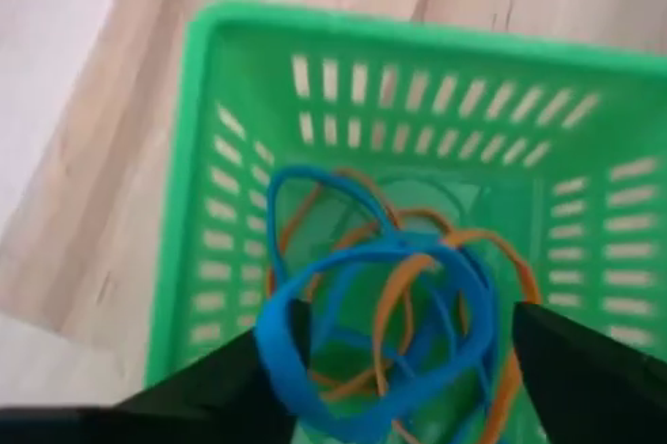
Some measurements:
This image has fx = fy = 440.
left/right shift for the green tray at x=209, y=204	1.8 inches to the left
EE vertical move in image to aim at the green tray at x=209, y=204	up
